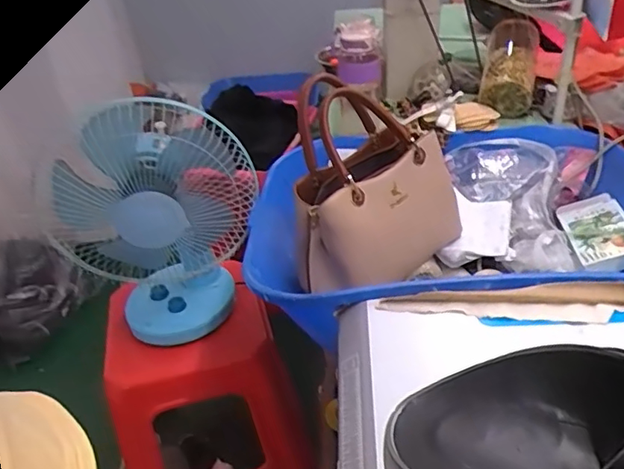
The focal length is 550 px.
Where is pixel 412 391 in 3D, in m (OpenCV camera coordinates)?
(0.100, 0.156, 0.542)

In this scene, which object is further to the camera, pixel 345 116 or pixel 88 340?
pixel 88 340

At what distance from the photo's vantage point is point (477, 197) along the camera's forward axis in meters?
0.97

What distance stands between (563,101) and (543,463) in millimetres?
766

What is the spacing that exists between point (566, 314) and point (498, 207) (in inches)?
13.90

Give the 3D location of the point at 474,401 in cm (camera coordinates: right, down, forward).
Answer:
(15.0, 15.5, 50.5)

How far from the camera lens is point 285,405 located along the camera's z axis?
1.27 metres

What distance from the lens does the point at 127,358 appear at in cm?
99.9

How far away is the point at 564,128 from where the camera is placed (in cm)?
99.7

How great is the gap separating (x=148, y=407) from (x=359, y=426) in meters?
0.61

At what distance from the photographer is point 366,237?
0.77 meters

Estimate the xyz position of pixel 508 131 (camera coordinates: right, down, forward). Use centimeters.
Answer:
(36.9, -19.2, 102.5)

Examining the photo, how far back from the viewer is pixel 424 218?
0.79m

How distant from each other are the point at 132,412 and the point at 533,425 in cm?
78.0

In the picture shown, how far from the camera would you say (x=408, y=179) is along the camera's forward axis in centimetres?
78.1

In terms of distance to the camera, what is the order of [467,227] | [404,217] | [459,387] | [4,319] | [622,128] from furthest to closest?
1. [4,319]
2. [622,128]
3. [467,227]
4. [404,217]
5. [459,387]

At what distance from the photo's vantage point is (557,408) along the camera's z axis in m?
0.47

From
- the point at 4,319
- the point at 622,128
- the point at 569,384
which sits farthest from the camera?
the point at 4,319

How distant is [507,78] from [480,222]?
1.001 ft

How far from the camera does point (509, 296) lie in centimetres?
62.3

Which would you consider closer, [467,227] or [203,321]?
[467,227]

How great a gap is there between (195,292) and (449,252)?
0.51 meters
